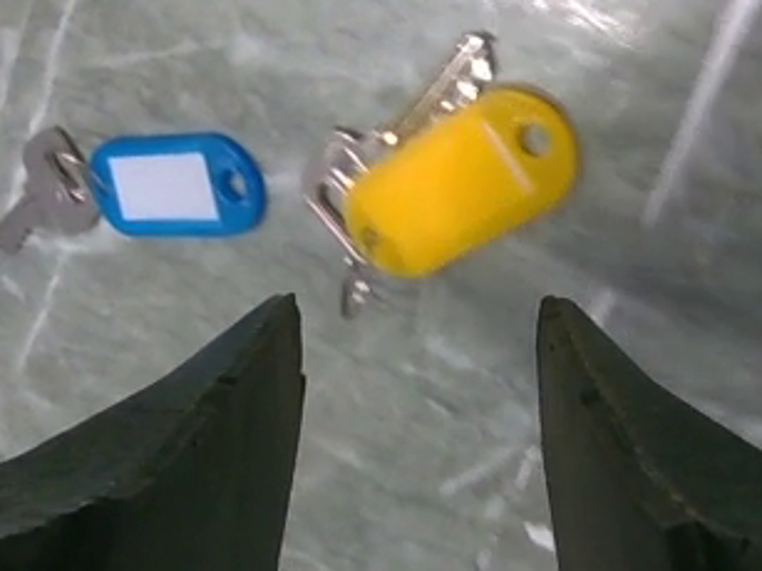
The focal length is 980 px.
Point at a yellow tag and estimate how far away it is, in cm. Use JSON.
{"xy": [490, 167], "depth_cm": 16.0}
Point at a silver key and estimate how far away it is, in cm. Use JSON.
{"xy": [60, 197], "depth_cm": 23.0}
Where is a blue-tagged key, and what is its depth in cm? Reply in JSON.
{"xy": [187, 184], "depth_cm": 20.3}
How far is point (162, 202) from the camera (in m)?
0.209
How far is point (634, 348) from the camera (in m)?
0.166
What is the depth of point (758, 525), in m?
0.066
